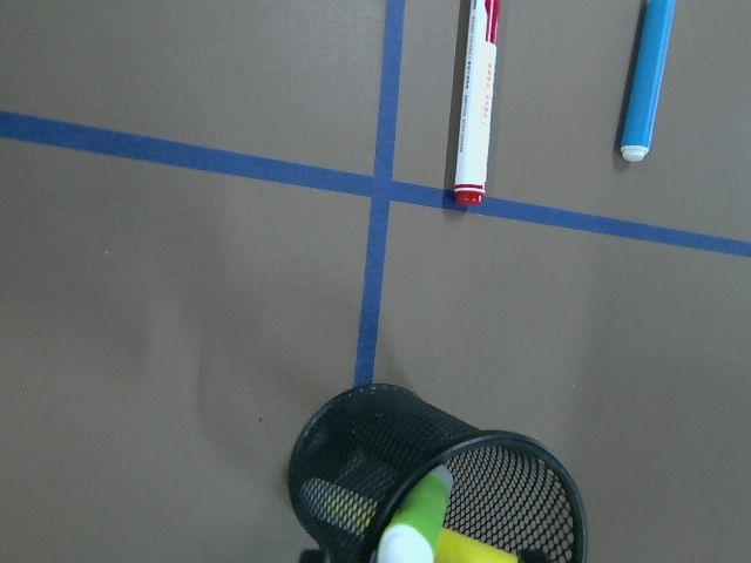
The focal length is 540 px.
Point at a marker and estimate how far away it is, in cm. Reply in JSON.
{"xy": [467, 149], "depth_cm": 27.2}
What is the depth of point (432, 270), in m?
0.278
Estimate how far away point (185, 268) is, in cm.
23.1
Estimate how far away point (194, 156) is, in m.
0.230
